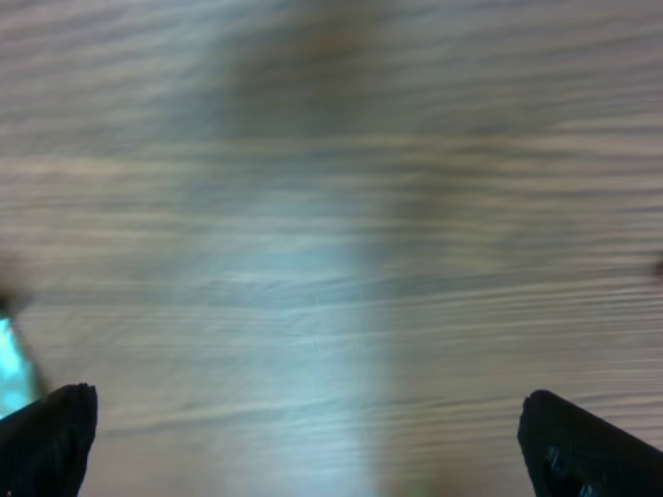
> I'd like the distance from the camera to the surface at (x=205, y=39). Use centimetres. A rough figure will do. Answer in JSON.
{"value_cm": 16}
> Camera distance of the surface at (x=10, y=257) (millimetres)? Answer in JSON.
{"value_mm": 212}
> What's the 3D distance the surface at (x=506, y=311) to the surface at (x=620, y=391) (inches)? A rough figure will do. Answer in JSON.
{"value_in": 4}
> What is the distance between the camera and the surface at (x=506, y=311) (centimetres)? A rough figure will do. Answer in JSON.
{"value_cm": 23}
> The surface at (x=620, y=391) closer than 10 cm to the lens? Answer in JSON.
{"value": false}
